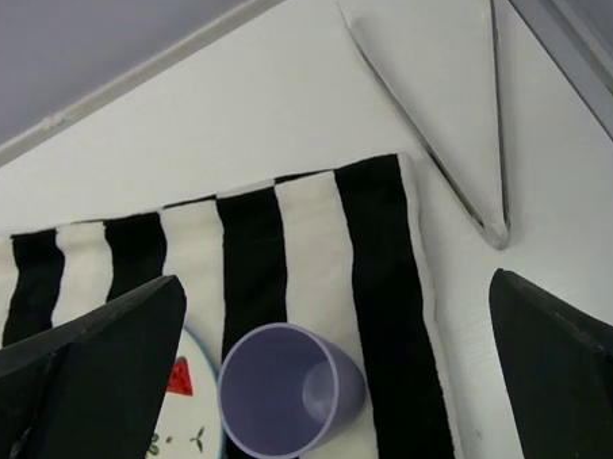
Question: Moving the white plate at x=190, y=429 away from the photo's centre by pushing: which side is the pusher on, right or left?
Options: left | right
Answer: right

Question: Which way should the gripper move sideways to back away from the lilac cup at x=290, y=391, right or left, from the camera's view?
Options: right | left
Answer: right

